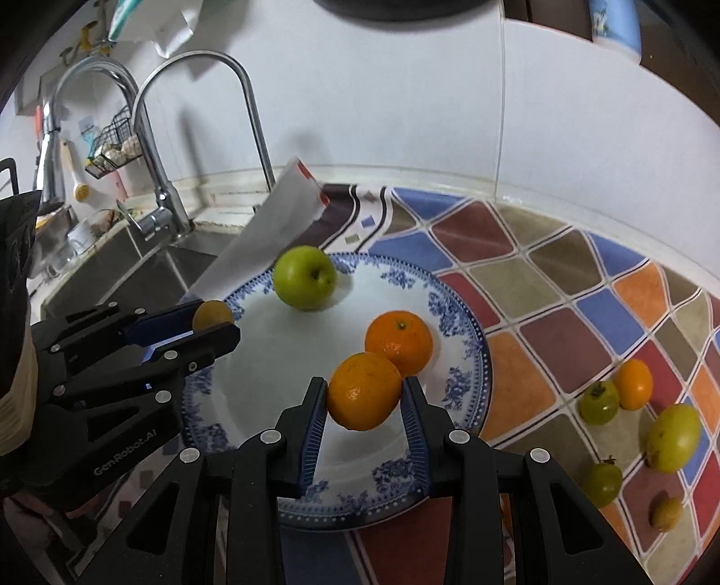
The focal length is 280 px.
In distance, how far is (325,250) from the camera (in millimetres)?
282

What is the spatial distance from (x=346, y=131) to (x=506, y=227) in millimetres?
211

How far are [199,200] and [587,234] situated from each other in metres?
0.62

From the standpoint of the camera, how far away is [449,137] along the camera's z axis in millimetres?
237

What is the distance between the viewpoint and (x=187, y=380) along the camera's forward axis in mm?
168

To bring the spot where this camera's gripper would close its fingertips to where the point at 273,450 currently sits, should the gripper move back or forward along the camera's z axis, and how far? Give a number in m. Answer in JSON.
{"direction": "back", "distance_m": 0.060}

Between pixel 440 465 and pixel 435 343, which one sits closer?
pixel 440 465

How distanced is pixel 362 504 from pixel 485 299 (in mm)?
177

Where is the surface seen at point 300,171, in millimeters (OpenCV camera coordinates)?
(-71, -156, 279)

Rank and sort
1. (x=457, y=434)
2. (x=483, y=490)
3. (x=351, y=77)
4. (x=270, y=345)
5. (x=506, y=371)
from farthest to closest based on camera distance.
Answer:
(x=351, y=77)
(x=270, y=345)
(x=506, y=371)
(x=457, y=434)
(x=483, y=490)

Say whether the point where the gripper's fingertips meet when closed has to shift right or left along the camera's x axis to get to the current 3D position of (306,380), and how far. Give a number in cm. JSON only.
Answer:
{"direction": "left", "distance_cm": 3.9}

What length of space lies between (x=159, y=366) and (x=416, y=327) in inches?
5.37

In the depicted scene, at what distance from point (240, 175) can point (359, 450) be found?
44.1 cm

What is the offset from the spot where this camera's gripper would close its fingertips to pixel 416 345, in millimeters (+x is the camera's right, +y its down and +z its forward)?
(28, -16, 26)

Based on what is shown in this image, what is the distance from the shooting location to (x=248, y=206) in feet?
1.32

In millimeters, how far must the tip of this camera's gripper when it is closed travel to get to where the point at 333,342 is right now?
72

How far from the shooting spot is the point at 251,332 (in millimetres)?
206

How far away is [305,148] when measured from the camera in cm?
31.5

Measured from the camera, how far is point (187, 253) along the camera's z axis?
37.3 centimetres

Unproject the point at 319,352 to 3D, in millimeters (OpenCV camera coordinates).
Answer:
(-31, 30, 191)

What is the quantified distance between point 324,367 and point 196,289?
0.508 ft

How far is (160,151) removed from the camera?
1.382 ft

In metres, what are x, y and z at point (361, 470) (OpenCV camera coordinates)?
(-0.001, 0.084, 0.129)

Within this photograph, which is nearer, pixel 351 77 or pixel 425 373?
pixel 425 373

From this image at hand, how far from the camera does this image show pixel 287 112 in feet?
0.93

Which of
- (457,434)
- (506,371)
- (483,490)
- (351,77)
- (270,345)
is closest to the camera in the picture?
(483,490)

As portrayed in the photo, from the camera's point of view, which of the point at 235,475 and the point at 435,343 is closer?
the point at 235,475
